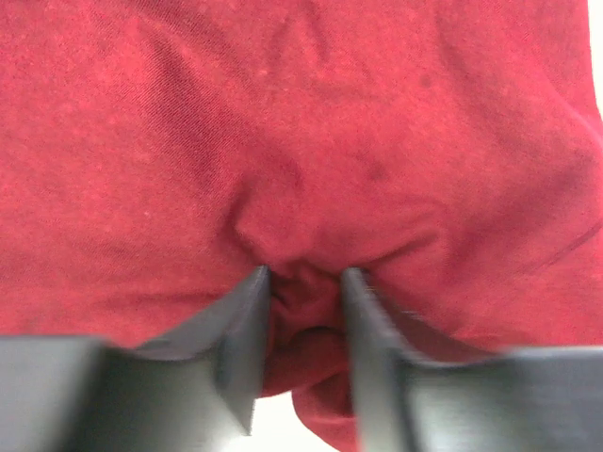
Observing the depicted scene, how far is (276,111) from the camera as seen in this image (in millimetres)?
127

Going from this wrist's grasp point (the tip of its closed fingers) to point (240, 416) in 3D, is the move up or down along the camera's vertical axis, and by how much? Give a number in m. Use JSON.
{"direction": "down", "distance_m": 0.026}

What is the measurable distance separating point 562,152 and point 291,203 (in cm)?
9.6

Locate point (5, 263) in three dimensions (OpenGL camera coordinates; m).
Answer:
(-0.112, -0.012, -0.135)

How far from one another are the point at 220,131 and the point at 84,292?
0.080 m

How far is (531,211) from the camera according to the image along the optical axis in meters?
0.134

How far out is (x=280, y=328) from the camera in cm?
14.2

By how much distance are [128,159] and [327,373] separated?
4.13 inches

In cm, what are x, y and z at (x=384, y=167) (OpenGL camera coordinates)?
(2.7, 2.3, -13.2)

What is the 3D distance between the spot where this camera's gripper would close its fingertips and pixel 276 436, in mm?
76

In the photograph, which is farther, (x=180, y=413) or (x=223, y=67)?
(x=223, y=67)

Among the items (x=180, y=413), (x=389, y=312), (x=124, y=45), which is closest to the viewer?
(x=180, y=413)

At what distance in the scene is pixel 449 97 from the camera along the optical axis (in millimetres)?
127

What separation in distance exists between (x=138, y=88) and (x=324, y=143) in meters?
0.066

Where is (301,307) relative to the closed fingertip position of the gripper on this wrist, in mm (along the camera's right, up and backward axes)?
(-2, -11, 8)

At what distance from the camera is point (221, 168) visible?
13.1cm

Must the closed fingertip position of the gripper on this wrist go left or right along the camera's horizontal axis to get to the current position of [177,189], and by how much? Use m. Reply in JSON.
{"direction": "left", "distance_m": 0.045}

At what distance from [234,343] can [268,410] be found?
0.323 feet

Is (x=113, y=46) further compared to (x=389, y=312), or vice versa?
(x=113, y=46)

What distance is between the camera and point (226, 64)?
12.5 centimetres

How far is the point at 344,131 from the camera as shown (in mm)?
129

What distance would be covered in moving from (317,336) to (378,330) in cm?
6.2

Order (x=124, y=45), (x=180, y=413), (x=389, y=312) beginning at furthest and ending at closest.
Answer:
(x=124, y=45)
(x=389, y=312)
(x=180, y=413)

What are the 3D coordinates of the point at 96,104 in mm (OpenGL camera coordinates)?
(-74, 45, -128)

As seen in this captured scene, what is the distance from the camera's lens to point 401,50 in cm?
12.5

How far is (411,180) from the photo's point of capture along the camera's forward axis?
0.434 feet
